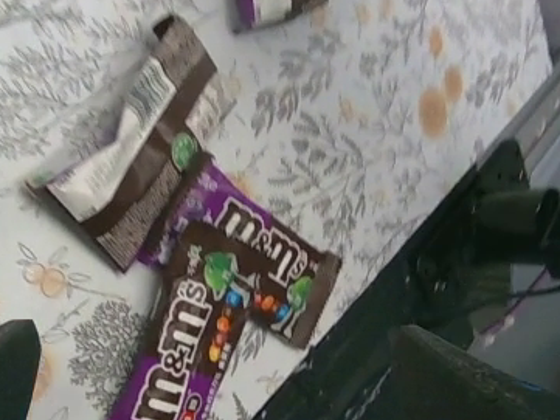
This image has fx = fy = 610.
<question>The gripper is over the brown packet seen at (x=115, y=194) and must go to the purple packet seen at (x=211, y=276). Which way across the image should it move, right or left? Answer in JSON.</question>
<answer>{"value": "right"}</answer>
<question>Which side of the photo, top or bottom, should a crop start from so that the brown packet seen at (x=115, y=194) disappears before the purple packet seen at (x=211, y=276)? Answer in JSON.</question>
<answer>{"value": "top"}</answer>
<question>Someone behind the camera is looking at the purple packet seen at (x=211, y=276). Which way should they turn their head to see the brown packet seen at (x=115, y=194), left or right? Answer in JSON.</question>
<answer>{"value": "left"}</answer>
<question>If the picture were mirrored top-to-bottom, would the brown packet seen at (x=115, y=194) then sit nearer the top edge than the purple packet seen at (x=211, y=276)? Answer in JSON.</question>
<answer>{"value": "no"}</answer>
